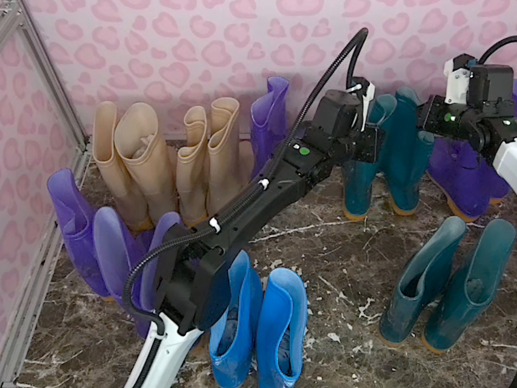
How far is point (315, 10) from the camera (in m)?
1.00
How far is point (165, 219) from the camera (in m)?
0.75
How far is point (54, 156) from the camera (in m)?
1.16
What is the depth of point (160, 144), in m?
0.88
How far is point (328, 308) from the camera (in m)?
0.93
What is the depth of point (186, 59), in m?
1.09
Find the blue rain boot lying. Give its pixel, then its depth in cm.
(281, 309), 65.6 cm
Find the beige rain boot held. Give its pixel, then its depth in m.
(193, 158), 0.847 m
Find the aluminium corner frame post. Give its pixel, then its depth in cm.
(11, 13), 91.9 cm
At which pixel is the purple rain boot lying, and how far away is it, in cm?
(268, 113), 89.9 cm
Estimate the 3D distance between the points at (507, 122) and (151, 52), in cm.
78.3
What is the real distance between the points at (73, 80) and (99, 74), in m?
0.07
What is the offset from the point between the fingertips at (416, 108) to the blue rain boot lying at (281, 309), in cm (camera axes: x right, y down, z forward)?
-27.7, 32.8, -25.7
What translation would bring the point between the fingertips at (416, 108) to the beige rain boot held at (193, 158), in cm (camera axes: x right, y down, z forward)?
-43.7, 10.3, -6.7
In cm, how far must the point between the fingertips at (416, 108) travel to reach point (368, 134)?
18.2
